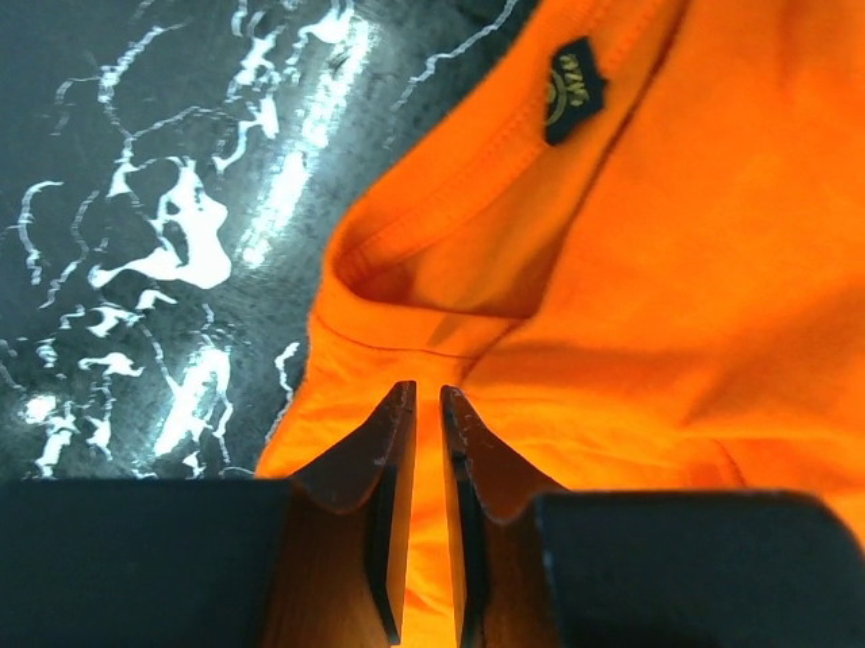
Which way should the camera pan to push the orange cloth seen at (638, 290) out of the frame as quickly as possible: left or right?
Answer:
left
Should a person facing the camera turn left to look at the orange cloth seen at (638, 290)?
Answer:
yes
